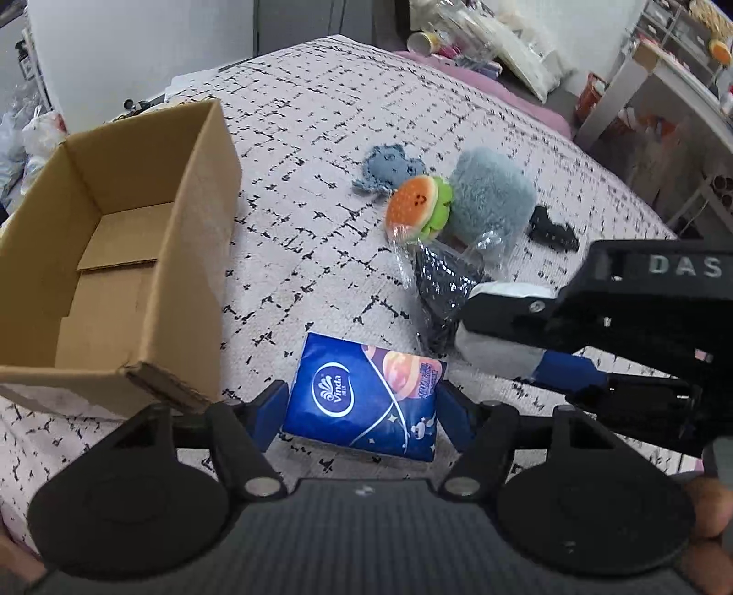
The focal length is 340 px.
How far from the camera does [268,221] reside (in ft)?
0.86

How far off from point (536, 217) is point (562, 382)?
0.20 meters

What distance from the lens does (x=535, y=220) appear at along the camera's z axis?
276 millimetres

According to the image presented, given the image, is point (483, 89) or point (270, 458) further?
point (483, 89)

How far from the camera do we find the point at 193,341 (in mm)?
145

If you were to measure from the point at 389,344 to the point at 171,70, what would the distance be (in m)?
1.47

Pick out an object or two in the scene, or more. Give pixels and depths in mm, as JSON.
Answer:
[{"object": "blue Vinda tissue pack", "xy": [367, 398], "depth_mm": 139}, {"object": "grey-blue furry plush", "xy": [488, 199], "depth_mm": 219}, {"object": "patterned bedspread", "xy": [321, 115], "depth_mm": 348}, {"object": "burger plush", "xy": [417, 206], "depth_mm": 232}, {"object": "small blue plush", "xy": [387, 172], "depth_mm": 290}]

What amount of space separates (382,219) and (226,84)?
1.040 ft

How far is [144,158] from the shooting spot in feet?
0.70

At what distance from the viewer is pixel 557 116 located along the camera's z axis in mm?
460

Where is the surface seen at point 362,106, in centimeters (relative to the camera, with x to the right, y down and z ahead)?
(-0.1, -24.2, 36.2)

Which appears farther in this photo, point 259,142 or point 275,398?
point 259,142

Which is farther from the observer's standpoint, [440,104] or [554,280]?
[440,104]

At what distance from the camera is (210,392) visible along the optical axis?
0.16 metres

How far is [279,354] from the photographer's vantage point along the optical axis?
0.20 metres

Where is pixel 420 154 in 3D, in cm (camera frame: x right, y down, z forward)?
(6.0, -15.8, 32.7)

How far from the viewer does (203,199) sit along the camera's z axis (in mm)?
170

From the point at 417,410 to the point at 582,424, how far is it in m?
0.07
